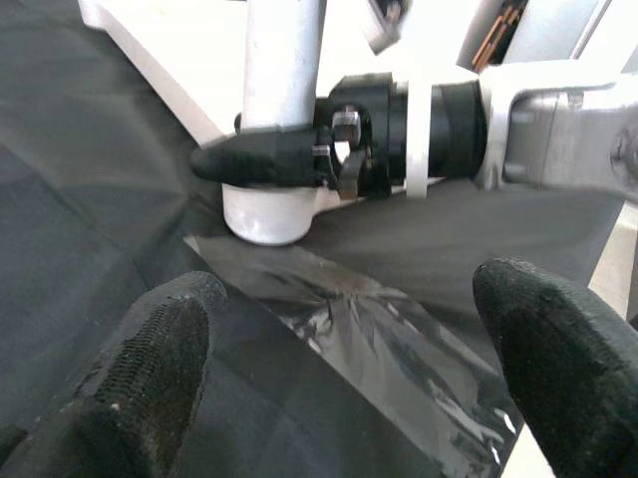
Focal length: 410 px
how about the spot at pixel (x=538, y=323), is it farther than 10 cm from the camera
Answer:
No.
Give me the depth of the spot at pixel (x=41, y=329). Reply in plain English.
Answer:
The distance between the lens and the spot at pixel (x=41, y=329) is 17.6 cm.
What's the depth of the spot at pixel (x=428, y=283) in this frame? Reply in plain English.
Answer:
Measured from the camera, the spot at pixel (x=428, y=283) is 25.1 cm away.
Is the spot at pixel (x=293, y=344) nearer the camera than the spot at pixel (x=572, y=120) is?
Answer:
No.
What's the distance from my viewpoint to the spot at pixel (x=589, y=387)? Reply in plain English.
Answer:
Relative to the camera, the spot at pixel (x=589, y=387) sits at a depth of 6.3 cm.
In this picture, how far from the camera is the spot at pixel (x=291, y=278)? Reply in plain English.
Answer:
The distance between the lens and the spot at pixel (x=291, y=278) is 23.7 cm.
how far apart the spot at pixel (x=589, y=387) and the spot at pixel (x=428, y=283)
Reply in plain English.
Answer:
In the real scene, the spot at pixel (x=589, y=387) and the spot at pixel (x=428, y=283) are separated by 18.9 cm, point to point.
